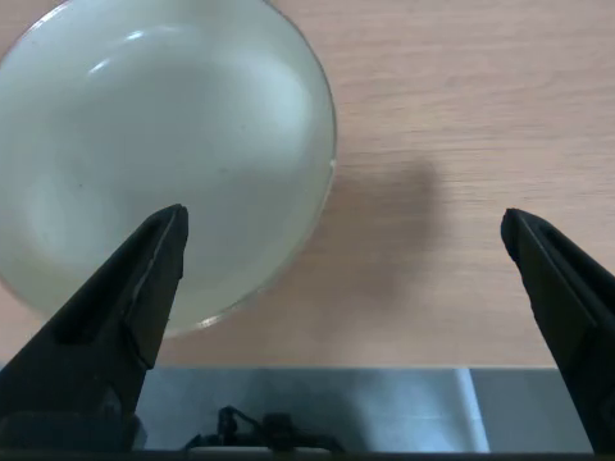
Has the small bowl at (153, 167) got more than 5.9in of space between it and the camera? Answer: yes
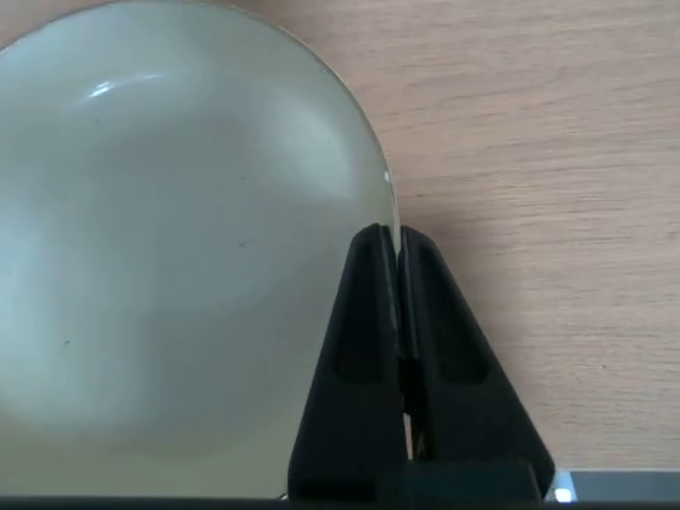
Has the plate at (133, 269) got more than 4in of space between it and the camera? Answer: yes
